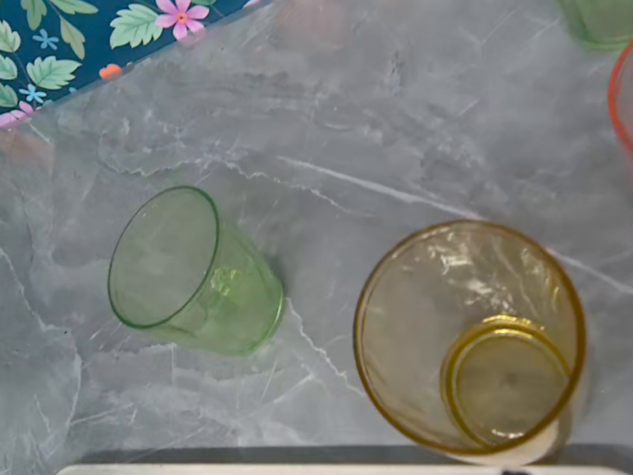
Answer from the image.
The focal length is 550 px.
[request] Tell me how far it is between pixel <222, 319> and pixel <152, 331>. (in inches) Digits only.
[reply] 1.6
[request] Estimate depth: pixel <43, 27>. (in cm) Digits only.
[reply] 58.7
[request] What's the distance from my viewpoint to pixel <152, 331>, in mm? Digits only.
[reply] 300
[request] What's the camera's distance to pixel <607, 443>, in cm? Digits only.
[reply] 26.7
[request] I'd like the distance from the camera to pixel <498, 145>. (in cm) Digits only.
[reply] 34.7
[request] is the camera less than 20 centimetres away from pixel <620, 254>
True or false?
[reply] False.
